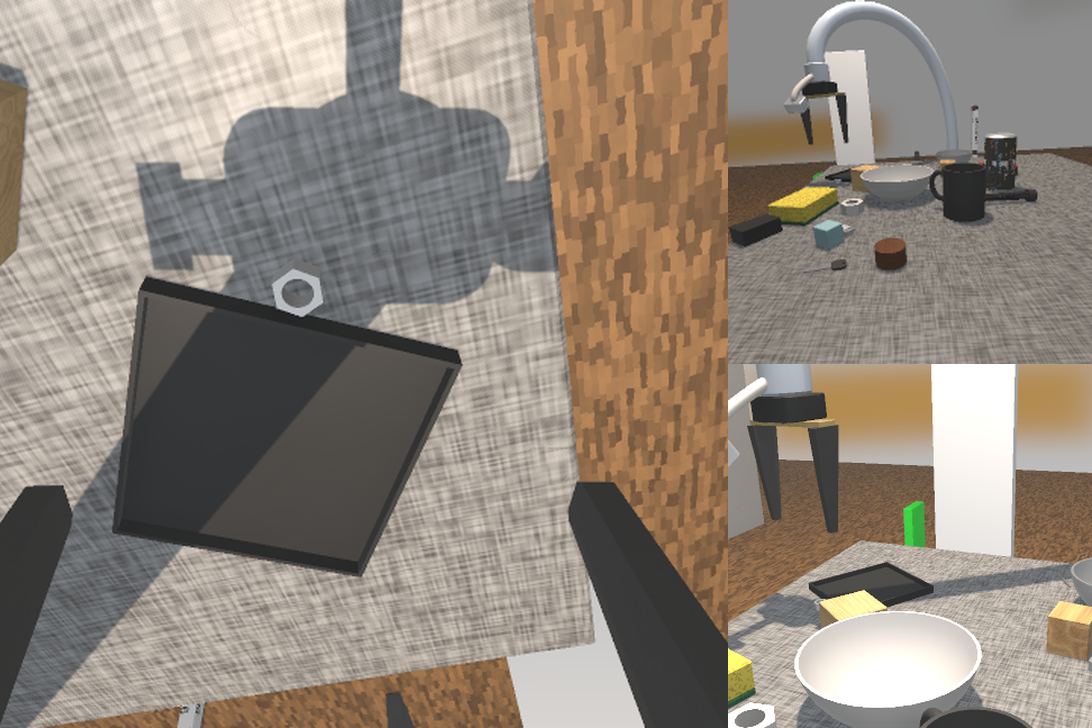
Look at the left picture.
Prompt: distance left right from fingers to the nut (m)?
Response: left by 0.010 meters

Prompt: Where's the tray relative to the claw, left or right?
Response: left

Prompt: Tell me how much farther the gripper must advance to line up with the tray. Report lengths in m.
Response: approximately 0.106 meters

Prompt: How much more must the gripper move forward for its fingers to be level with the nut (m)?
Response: approximately 0.104 meters

